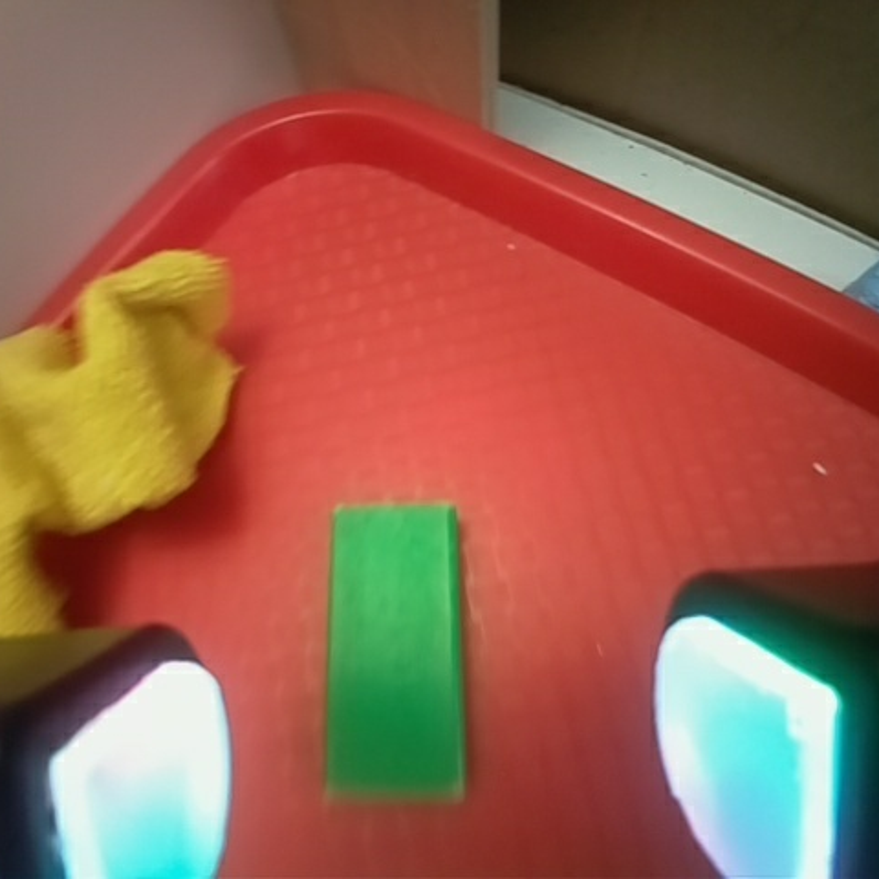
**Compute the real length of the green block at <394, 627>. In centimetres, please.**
6.2 centimetres

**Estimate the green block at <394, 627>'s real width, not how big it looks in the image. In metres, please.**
0.029 metres

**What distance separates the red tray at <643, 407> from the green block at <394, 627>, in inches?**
3.5 inches

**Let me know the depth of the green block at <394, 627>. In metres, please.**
0.135 metres

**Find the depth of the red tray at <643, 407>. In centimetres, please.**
16.5 centimetres

